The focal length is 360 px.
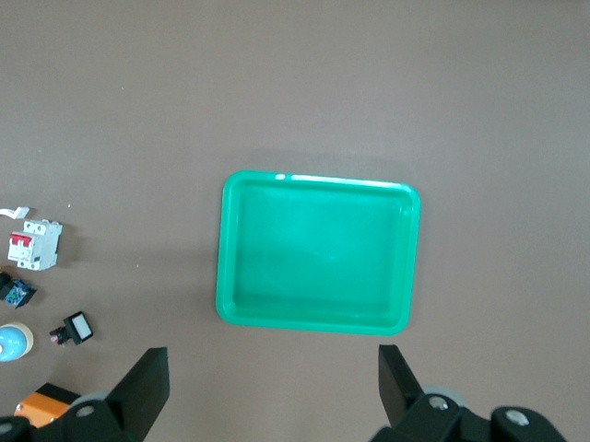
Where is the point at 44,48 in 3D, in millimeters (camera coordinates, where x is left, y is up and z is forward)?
(431, 298, 603)

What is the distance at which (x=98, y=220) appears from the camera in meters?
0.62

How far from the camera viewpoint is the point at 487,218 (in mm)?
626

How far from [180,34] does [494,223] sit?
63.6 centimetres

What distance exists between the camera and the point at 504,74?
61.0cm

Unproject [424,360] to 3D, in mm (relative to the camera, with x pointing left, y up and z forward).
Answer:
(-230, -250, 641)

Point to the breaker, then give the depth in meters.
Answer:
(35,244), 0.568 meters

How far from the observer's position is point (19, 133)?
61.3 centimetres

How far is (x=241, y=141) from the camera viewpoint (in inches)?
24.21

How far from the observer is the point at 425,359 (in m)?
0.64

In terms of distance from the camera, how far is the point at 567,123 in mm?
616

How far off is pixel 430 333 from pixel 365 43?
1.710 ft

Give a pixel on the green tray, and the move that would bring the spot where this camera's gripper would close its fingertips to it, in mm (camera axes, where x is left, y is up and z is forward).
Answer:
[226,249], offset (109, 15, 443)

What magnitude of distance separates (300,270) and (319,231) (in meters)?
0.08

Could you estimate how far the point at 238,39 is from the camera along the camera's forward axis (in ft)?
1.98

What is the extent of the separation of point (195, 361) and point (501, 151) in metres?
0.66
